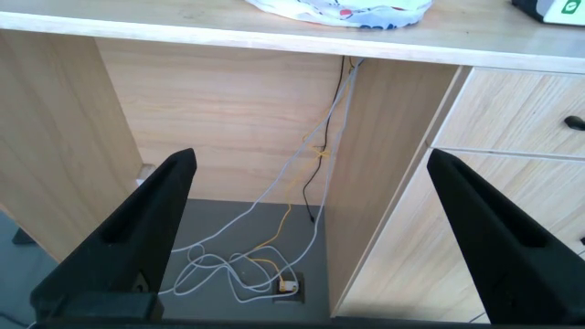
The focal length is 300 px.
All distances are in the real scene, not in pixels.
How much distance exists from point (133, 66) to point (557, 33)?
38.85 inches

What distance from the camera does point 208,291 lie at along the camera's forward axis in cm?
113.0

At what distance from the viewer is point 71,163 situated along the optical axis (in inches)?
32.23

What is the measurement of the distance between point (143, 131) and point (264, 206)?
22.41 inches

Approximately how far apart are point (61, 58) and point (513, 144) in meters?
0.975

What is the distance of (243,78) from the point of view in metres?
0.952

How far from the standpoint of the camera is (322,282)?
1.170 metres

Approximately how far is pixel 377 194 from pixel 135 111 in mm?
851

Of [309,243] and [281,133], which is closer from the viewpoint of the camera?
[281,133]

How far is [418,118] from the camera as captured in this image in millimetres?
494

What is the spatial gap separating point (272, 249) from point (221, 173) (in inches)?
14.56

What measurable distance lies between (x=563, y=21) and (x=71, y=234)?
1.129m

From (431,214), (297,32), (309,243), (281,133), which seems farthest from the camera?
(309,243)

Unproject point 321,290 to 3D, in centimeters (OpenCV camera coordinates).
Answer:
(11.3, 44.4, 115.6)

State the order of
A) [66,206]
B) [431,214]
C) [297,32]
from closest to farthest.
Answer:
1. [297,32]
2. [431,214]
3. [66,206]

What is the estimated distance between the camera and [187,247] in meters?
1.230

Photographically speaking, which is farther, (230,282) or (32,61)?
(230,282)

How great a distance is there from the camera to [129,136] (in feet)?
3.628

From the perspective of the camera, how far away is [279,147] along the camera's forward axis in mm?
1150

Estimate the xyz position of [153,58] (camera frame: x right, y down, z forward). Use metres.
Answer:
(-0.407, -0.333, 0.912)

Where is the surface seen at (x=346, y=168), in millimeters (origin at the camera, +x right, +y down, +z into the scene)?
(175, -7, 972)

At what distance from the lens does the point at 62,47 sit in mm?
768

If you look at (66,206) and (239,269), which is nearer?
(66,206)
